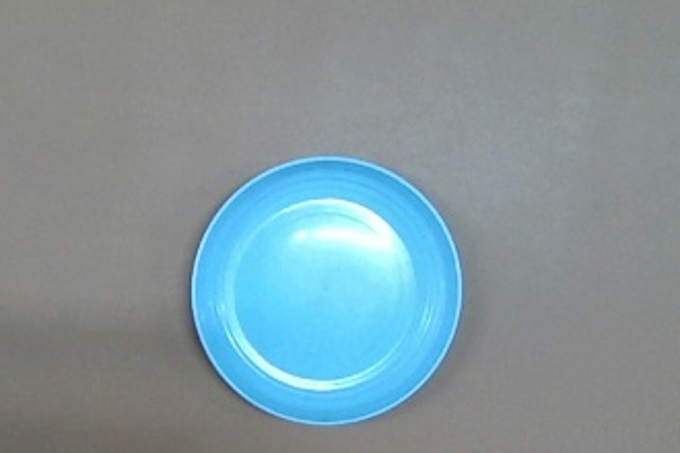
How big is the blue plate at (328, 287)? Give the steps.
Physical size ≈ 19.7 cm
Edge pixels: (192, 290), (460, 290)
Size in the image = 460 - 192 = 268 px
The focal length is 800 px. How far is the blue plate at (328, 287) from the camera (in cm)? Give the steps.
Depth = focal length · physical size / size in the image = 800 · 19.7 / 268 = 58.8 cm
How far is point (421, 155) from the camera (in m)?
0.591
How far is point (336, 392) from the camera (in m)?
0.606
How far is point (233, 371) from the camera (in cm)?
60.1
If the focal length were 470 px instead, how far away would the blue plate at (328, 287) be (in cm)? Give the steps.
Depth = focal length · physical size / size in the image = 470 · 19.7 / 268 = 34.5 cm
